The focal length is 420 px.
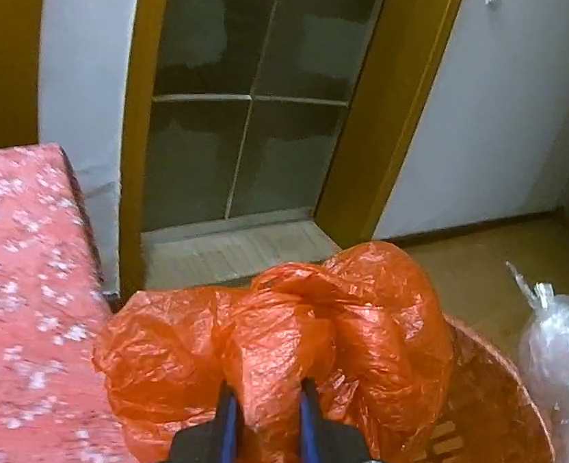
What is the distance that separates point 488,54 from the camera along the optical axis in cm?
149.4

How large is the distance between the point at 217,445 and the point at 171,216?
148.0 cm

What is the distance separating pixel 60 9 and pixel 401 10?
1.154 meters

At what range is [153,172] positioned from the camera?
1.350m

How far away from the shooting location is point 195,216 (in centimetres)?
156.3

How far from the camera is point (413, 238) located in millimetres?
1973

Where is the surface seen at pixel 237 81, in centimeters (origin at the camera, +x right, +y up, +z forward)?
(-15.0, 50.2, 133.1)

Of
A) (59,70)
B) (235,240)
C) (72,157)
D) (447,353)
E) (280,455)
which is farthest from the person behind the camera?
(235,240)

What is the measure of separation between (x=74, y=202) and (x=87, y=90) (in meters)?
0.598

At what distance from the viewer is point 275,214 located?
70.60 inches

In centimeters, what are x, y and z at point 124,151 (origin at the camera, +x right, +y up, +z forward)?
(-37.0, 19.7, 92.8)

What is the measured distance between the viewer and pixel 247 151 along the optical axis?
1524 mm

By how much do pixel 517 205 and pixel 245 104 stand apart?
2084 millimetres

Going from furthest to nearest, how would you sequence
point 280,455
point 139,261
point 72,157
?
point 139,261 → point 72,157 → point 280,455

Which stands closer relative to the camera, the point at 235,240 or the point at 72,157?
the point at 72,157

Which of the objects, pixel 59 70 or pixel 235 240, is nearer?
pixel 59 70

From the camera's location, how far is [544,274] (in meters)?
2.250

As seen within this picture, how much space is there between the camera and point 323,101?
157.5cm

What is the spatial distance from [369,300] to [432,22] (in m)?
1.431

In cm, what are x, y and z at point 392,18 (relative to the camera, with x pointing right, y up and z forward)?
(39.9, 80.1, 139.1)

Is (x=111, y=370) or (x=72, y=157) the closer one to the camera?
(x=111, y=370)

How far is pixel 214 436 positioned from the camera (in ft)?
0.270

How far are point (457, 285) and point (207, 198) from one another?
46.67 inches
